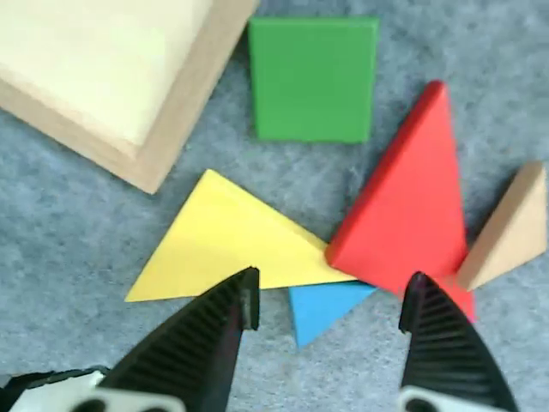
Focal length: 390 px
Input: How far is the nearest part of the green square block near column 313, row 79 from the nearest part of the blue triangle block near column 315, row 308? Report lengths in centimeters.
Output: 5.4 cm
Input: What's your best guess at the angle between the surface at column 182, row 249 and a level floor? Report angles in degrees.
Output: 0°
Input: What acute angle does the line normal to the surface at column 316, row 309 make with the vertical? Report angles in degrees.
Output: 1°
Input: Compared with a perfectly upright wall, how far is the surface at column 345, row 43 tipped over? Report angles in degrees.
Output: 88°
